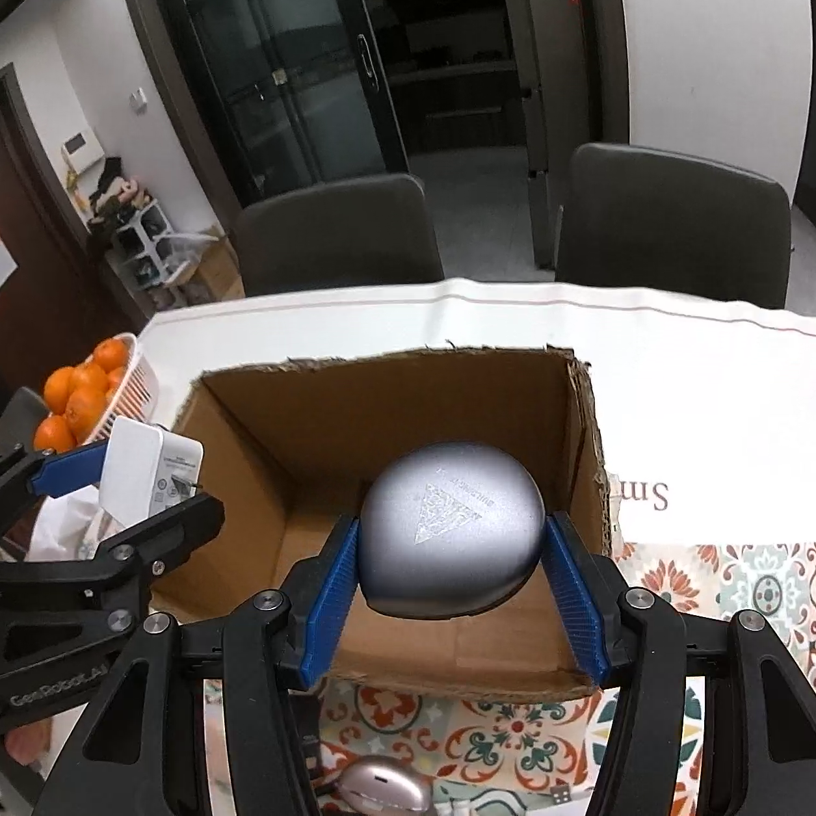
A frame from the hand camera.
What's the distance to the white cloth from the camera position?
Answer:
32.6 centimeters from the camera.
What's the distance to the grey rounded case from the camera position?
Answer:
10.2 centimeters from the camera.
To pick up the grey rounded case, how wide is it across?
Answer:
About 5.2 centimeters across.
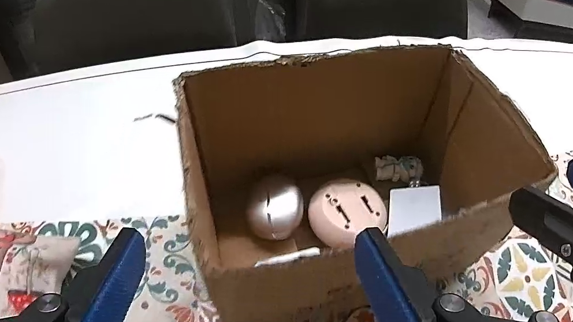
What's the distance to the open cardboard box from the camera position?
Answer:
18.4 centimeters from the camera.
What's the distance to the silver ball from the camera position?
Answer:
29.4 centimeters from the camera.
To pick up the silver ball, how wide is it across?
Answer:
About 4.8 centimeters across.
